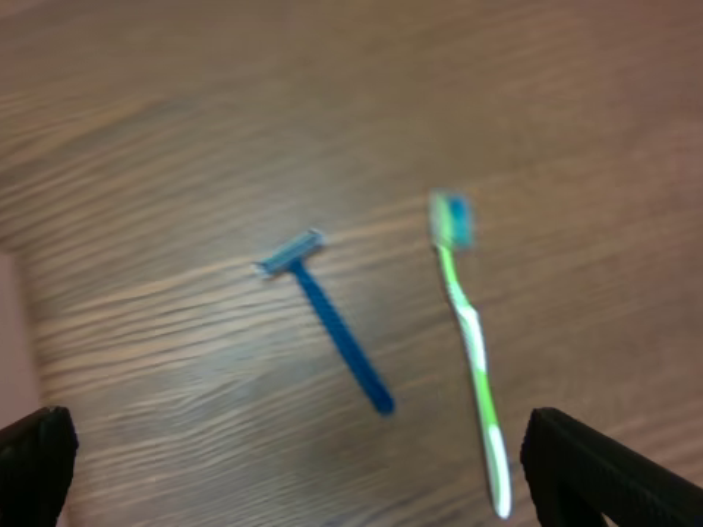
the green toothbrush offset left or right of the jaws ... 0.10 m to the right.
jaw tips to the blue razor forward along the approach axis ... 0.20 m.
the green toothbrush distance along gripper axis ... 0.20 m.
